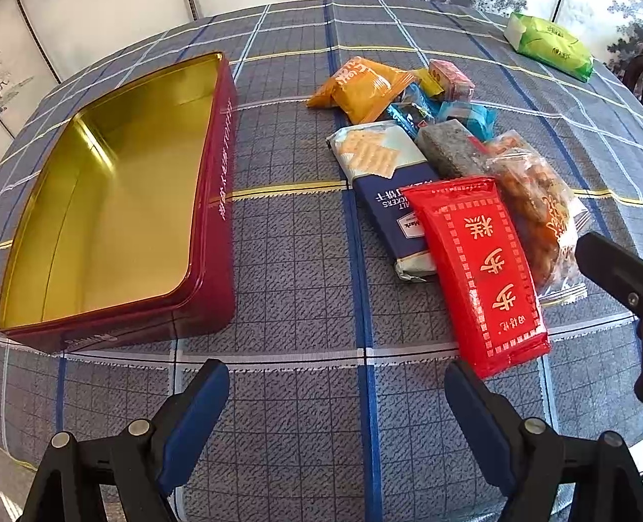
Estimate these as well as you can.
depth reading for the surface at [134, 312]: 11.7 cm
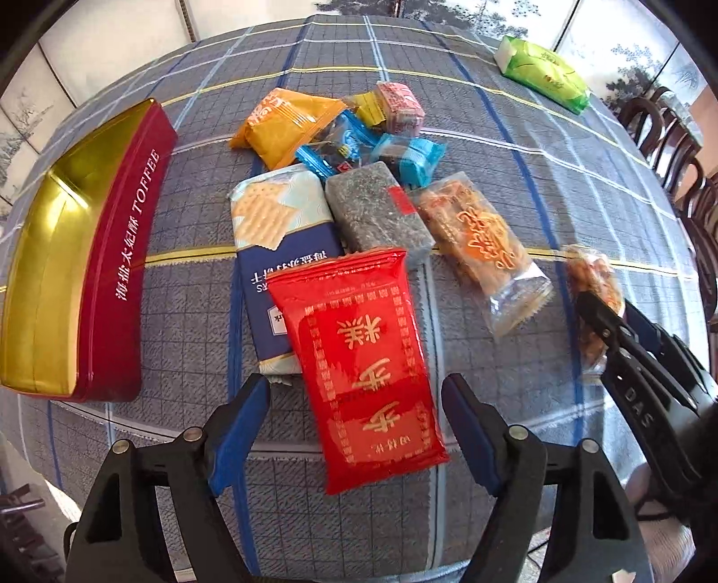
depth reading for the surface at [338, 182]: 13.3 cm
